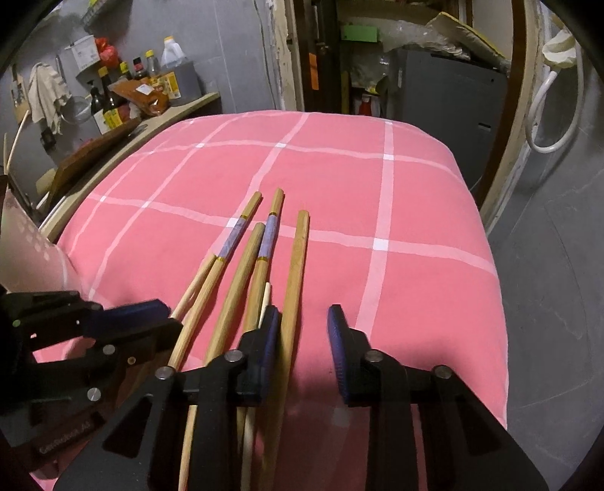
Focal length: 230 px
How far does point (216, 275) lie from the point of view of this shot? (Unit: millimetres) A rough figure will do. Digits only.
138

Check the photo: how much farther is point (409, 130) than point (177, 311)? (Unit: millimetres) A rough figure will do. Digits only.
113

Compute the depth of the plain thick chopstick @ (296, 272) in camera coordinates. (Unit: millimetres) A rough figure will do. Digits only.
133

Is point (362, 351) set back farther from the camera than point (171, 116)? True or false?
false

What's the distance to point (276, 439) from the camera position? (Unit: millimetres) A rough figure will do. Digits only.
81

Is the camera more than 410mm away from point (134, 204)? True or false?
false

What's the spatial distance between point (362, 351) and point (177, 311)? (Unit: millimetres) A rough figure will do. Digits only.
110

